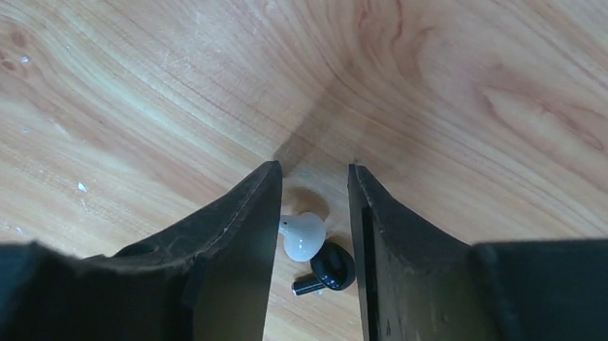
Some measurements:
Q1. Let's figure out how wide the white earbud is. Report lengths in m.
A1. 0.015

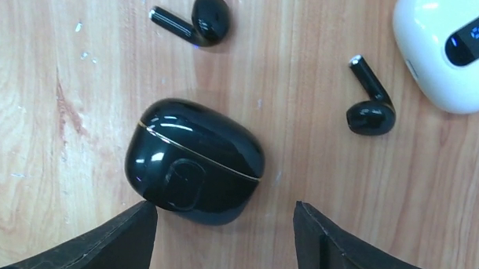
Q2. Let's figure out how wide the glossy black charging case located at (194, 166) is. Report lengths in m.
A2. 0.052

